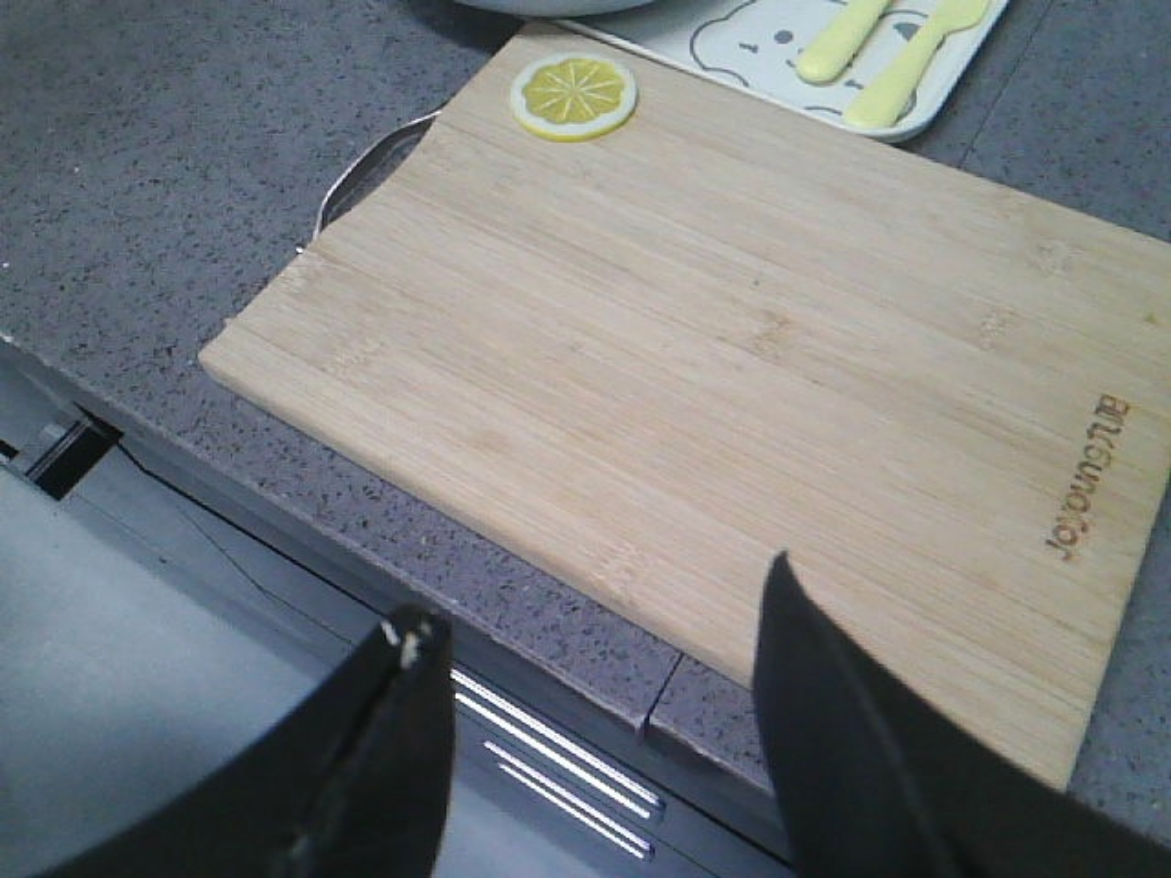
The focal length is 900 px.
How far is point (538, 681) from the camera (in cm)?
32.0
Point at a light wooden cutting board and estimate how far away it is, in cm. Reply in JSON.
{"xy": [705, 339], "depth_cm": 34.5}
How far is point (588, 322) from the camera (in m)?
0.352
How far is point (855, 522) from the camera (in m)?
0.303
